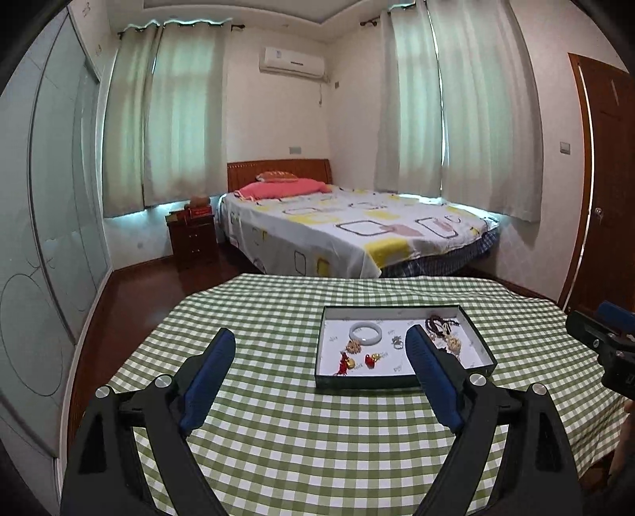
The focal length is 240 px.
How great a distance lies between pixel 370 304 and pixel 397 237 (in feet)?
1.384

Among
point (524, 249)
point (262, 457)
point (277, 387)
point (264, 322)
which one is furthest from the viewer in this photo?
point (524, 249)

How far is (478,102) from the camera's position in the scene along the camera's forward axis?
127.5 cm

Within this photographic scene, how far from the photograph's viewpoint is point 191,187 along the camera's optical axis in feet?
6.993

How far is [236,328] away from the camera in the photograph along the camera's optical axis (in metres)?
0.517

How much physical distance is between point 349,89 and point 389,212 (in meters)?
2.063

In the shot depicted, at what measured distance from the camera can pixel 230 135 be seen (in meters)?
2.272

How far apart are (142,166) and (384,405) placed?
8.434ft

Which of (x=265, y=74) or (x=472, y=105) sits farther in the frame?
(x=265, y=74)

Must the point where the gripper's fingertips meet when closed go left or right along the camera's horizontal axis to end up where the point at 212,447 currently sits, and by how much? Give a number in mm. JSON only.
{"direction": "left", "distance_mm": 153}

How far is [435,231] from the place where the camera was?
1180mm

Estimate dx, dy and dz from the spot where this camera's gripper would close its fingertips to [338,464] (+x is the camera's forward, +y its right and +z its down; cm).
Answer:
(10.6, 2.2, 22.3)

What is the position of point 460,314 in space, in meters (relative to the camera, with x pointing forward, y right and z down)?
(0.503, 0.330, 0.115)

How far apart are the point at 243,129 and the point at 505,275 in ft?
9.739

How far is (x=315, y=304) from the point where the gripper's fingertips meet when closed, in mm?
488

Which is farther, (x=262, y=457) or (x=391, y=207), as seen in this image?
(x=391, y=207)

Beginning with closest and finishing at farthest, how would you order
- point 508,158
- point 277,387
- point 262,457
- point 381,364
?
point 262,457, point 277,387, point 381,364, point 508,158

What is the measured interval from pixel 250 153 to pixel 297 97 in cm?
99.4

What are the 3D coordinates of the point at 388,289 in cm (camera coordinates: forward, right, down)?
(70.6, 20.0, 7.0)

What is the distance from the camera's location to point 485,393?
6.2cm

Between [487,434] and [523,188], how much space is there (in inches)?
75.73

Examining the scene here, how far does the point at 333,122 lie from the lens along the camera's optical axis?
9.181 feet

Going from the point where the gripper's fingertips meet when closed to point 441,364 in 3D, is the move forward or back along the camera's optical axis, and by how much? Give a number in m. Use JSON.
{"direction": "back", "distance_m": 0.048}

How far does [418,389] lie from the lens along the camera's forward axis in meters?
0.348

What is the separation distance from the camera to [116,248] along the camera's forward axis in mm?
1851

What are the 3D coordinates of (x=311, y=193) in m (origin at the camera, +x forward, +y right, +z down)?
(2.410, -0.098, -0.733)

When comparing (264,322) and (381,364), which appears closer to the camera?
(381,364)
